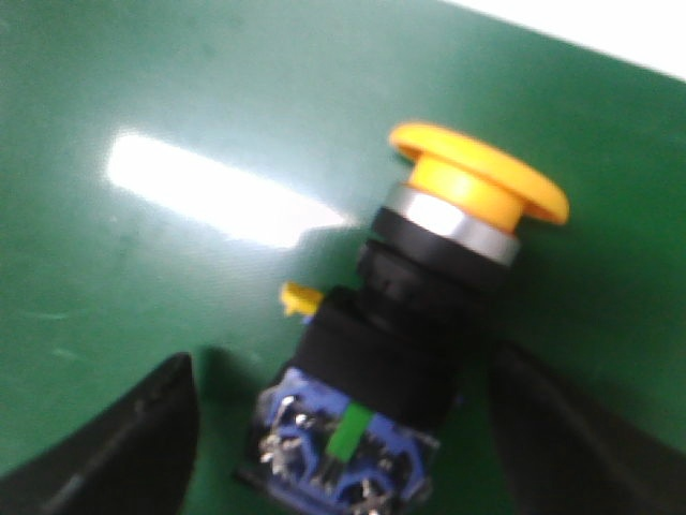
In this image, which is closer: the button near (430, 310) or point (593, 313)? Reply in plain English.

Weighing the button near (430, 310) against point (593, 313) for camera distance, the nearer is the button near (430, 310).

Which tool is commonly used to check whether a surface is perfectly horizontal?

A spirit level

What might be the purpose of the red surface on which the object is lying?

The surface beneath the object is green rather than red.

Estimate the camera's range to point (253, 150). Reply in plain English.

In this image, the depth of point (253, 150) is roughly 124 mm.

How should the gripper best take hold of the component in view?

It should close gently around the solid black body, avoiding the exposed metal terminals at the end.

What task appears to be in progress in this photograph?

The gripper appears to be positioned to pick up the component lying between its fingers.

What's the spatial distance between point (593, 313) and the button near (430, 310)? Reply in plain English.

The segment joining point (593, 313) and the button near (430, 310) has a length of 49 mm.

